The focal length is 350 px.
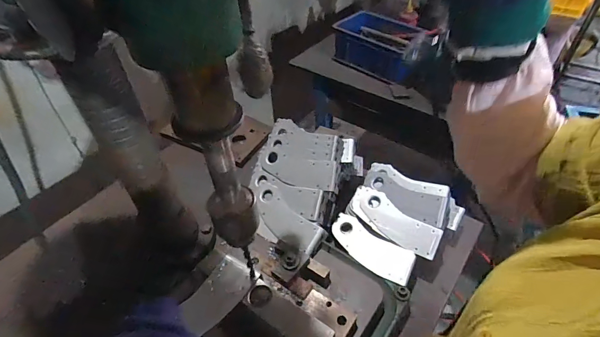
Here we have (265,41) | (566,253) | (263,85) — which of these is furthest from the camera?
(265,41)

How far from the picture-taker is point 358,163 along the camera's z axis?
0.827 metres

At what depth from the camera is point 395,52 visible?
1137 mm

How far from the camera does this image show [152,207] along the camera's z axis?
0.809 m

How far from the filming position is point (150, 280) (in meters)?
0.796

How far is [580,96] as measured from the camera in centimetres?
227.7

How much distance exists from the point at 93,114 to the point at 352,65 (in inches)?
38.27

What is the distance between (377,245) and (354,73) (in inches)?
28.96

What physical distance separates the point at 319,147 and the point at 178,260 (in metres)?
0.430

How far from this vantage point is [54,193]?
1179mm

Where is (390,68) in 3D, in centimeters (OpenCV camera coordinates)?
(29.8, -33.0, 115.4)

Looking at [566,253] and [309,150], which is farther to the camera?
[309,150]

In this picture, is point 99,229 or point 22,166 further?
point 22,166

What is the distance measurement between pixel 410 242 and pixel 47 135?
44.09 inches

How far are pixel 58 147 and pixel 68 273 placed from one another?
1.912 ft

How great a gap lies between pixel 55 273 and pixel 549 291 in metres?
0.832

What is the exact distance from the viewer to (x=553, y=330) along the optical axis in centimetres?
20.7

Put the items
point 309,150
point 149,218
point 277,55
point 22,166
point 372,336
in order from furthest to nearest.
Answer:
point 277,55 > point 22,166 > point 149,218 > point 309,150 > point 372,336

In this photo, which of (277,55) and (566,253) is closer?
(566,253)

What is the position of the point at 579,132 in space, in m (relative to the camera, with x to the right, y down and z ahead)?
(0.254, -0.032, 0.317)

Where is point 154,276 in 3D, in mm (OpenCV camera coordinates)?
(-333, 247, 801)

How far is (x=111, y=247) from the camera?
77.1cm

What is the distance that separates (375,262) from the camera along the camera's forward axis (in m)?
0.657
